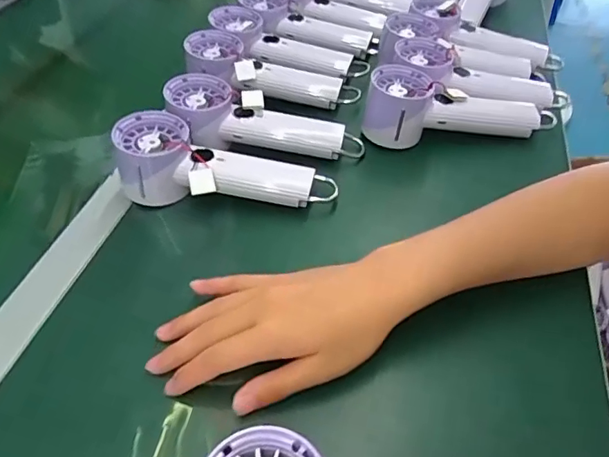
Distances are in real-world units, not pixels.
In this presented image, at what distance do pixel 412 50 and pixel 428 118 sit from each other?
0.336ft

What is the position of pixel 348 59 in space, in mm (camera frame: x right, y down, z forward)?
(53, -197, 593)

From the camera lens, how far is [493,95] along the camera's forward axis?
0.52m

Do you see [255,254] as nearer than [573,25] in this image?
Yes

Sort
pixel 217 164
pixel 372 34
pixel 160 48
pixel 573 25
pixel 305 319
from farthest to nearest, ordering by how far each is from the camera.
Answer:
pixel 573 25
pixel 160 48
pixel 372 34
pixel 217 164
pixel 305 319

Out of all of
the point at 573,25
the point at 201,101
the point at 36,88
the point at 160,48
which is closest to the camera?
the point at 201,101

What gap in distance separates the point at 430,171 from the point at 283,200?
0.531 feet

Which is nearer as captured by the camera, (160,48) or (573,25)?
(160,48)

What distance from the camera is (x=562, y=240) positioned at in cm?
36.3

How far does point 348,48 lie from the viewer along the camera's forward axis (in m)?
0.62

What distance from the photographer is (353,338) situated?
1.067ft

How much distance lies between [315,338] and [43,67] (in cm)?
106.9

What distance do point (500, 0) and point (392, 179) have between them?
40.1 cm

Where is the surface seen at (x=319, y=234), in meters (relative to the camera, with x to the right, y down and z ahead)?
(0.015, 0.005, 0.513)

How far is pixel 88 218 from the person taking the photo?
48.0 cm

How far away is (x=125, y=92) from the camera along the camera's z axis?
3.970ft

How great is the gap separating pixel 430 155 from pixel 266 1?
1.015 feet

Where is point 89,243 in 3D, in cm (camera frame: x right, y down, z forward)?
(-19.0, 1.3, 46.9)

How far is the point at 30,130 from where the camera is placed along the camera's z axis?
1253 millimetres

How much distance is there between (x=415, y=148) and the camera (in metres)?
0.51

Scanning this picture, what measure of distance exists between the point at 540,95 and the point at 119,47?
119.6 cm

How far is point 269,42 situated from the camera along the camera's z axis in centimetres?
59.8

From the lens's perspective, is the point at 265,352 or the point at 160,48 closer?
the point at 265,352
